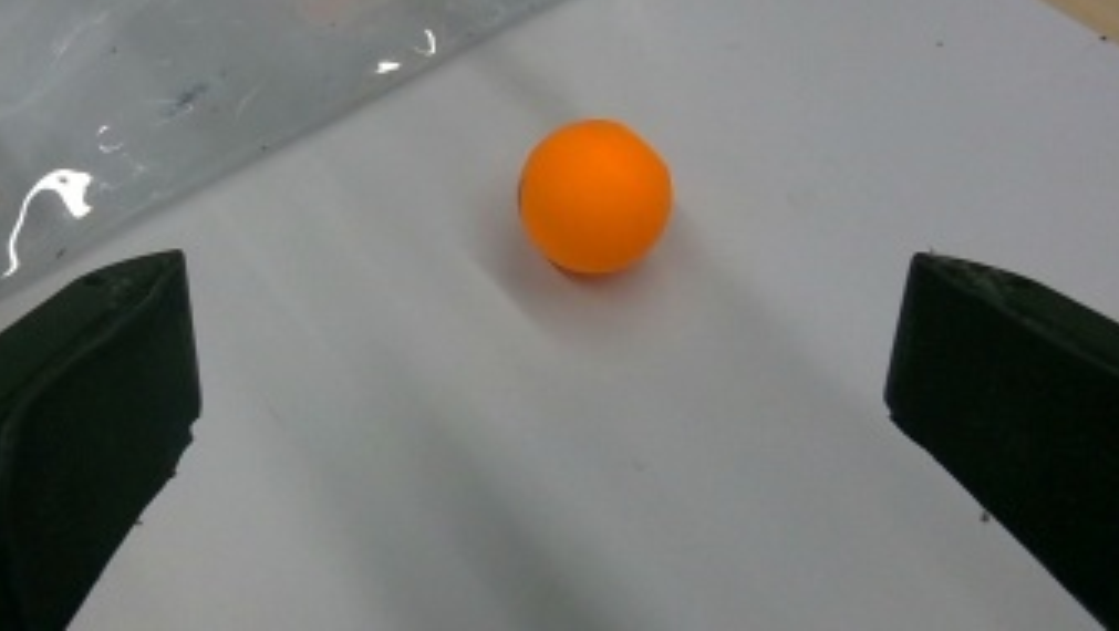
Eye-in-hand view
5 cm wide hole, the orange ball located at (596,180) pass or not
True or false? True.
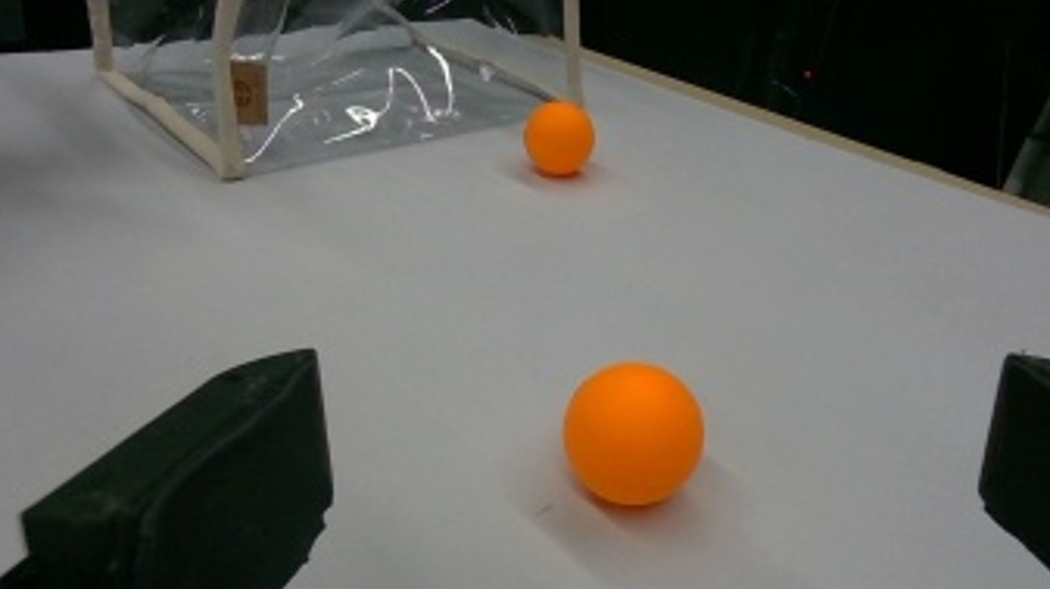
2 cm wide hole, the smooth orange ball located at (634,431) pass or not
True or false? False.
